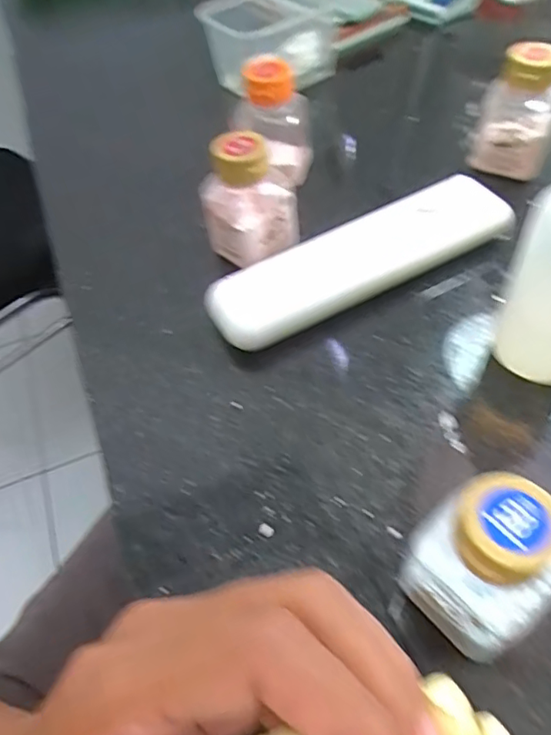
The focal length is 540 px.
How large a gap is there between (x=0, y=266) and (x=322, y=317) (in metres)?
0.948

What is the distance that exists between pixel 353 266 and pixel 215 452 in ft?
0.463

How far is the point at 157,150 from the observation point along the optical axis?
3.136 feet

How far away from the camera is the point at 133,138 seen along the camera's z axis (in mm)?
876

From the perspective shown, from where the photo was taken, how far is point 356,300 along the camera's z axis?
299mm

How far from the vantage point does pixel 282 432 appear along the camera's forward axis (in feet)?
0.872

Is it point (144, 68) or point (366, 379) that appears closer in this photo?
point (366, 379)

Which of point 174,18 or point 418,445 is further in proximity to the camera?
point 174,18

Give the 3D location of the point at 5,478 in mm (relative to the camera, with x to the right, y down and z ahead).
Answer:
(-549, 225, 1105)

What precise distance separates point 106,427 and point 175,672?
6.95 inches

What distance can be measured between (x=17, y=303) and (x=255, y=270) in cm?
69.6

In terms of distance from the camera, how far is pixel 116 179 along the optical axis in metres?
0.964

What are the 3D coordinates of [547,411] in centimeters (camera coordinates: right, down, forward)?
(13.0, 2.1, 25.9)

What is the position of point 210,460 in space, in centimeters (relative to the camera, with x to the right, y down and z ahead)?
(-3.1, 4.4, 26.0)

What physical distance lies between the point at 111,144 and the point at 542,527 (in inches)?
33.59

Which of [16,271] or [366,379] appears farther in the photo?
[16,271]

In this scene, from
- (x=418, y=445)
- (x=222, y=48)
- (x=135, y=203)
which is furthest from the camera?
(x=135, y=203)

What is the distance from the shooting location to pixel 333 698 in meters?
0.108

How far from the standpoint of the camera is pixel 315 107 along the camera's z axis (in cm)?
49.5

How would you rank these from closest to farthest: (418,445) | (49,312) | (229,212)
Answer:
(418,445) < (229,212) < (49,312)

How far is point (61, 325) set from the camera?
94.5cm

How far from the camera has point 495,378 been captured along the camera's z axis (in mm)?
272

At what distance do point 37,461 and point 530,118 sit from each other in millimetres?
1061
